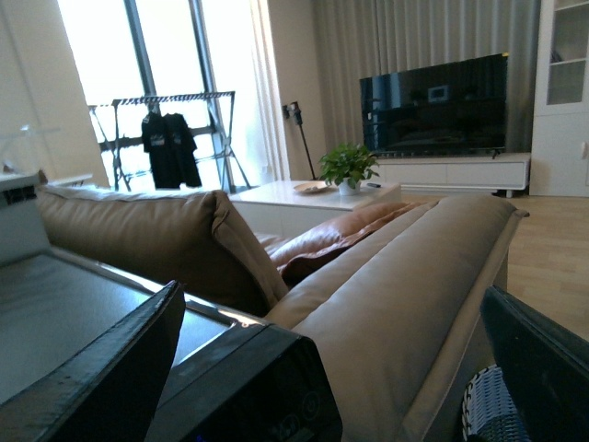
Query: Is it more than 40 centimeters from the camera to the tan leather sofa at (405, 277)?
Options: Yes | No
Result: Yes
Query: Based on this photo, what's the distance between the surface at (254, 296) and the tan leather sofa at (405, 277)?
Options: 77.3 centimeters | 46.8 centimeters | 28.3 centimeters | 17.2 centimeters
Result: 28.3 centimeters
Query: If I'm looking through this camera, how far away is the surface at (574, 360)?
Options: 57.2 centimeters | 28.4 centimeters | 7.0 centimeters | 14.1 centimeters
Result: 7.0 centimeters
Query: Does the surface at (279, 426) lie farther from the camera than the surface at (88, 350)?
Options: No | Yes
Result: Yes
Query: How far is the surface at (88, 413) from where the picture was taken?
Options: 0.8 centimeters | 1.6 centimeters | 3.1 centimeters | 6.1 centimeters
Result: 6.1 centimeters
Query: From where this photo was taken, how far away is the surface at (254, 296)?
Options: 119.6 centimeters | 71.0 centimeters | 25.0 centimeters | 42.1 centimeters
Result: 71.0 centimeters
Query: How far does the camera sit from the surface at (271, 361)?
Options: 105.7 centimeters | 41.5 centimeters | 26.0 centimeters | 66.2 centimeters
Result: 26.0 centimeters
